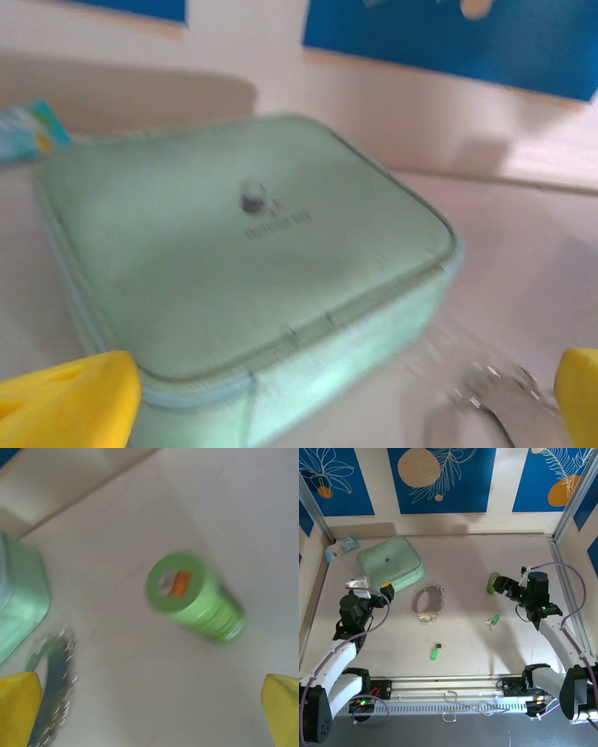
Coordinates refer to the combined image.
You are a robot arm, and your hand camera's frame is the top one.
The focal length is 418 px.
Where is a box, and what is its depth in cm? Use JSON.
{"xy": [243, 249], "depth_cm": 25.9}
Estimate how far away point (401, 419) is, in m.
0.288
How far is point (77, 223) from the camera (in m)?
0.236
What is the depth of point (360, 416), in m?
0.283
